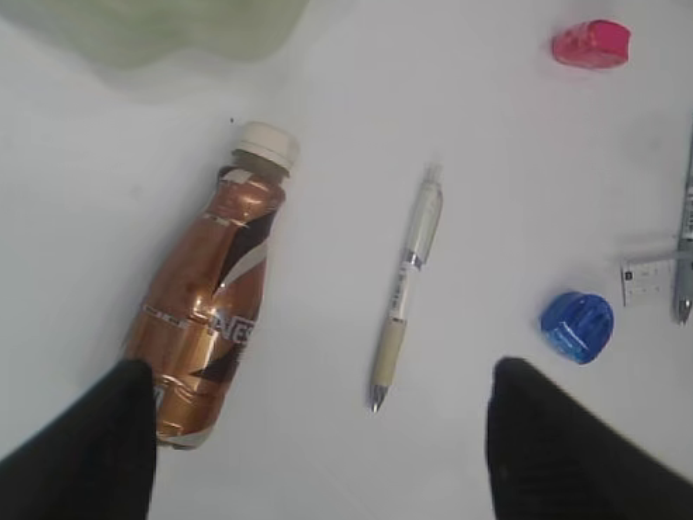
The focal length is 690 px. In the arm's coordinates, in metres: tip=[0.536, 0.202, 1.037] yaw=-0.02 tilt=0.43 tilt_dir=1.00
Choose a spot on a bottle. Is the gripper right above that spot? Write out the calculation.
Bottle: at (191, 328)
Spot straight below the gripper: (209, 291)
Gap right in the image: about -0.009 m
Gap up in the image: about -0.017 m
Image right, in the arm's axes = (cos(yaw), sin(yaw)) = (cos(-0.02), sin(-0.02)) = (1.000, -0.020)
Image up, in the arm's axes = (-sin(yaw), cos(yaw)) = (0.020, 1.000)
Move = gap right * image right + gap up * image up = -0.009 * (1.000, -0.020) + (-0.017) * (0.020, 1.000) = (-0.009, -0.017) m
Target = tip + move = (0.536, 0.202) + (-0.009, -0.017) = (0.527, 0.185) m
Distance to move = sqrt((-0.009)^2 + (-0.017)^2) = 0.019 m
Lined up (within 0.02 m)? 0.019 < 0.02, so yes
